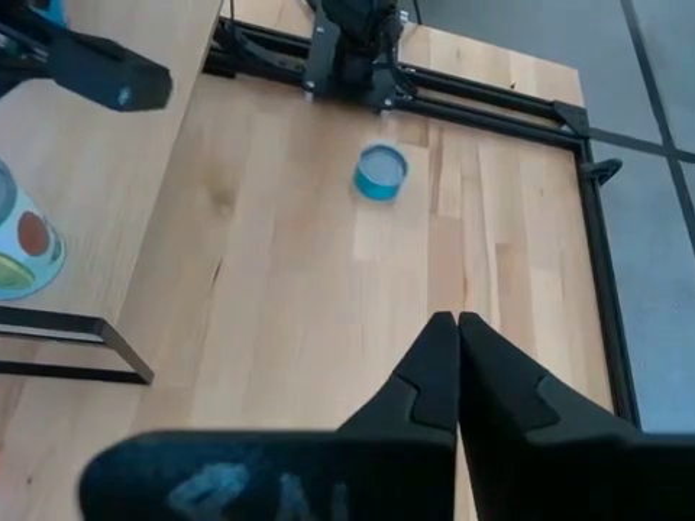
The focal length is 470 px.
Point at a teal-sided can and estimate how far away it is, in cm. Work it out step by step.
Position in the image: (382, 172)
Endpoints: (371, 199), (390, 144)
Size in pixels = sqrt((390 - 371)^2 + (199 - 144)^2) = 58 px
Real size ≈ 7.6 cm
Distance from the camera = focal length * real size / size in pixels = 470 * 7.6 / 58 = 61.6 cm
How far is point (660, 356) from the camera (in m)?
1.720
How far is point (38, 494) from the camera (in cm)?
38.2
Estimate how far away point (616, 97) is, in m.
2.314
